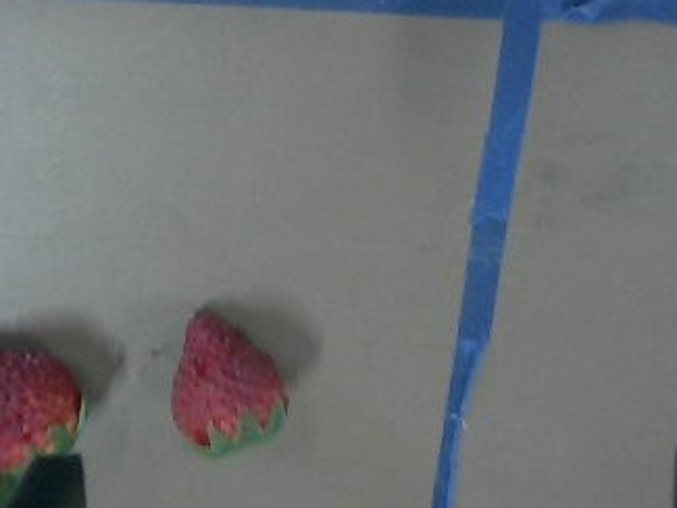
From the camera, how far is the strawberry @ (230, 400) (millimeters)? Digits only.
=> 257
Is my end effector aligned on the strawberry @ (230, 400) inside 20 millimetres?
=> nope
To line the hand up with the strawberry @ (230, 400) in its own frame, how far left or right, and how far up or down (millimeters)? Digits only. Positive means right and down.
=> [-32, 26]
